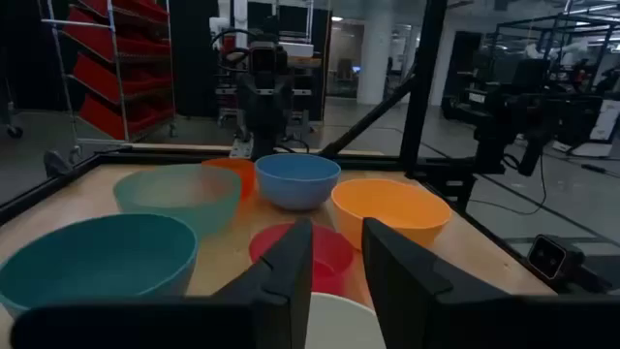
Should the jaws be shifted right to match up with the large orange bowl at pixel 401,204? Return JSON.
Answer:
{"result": true}
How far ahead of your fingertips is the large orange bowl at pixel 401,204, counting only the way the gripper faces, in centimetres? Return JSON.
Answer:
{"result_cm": 37.1}
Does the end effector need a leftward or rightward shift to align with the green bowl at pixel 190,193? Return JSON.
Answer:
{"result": "left"}
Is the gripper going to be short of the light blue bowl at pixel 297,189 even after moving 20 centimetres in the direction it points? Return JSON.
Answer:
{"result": true}
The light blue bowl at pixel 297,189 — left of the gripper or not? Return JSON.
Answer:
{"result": true}
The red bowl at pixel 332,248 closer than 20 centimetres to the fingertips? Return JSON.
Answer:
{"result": false}
